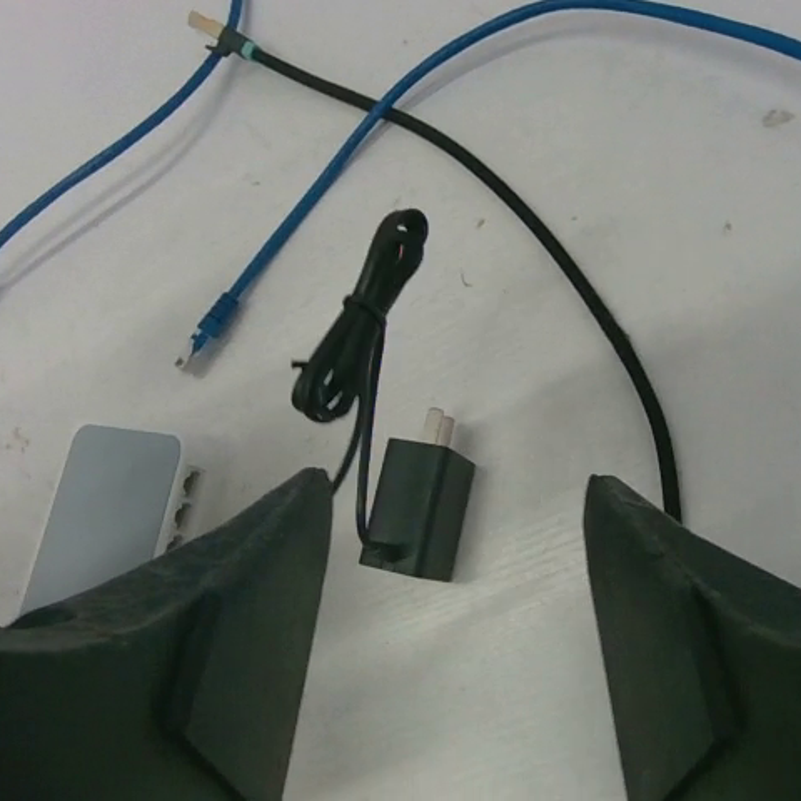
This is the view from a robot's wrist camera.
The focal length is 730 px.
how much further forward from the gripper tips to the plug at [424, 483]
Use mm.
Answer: 71 mm
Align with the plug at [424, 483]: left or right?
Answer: left
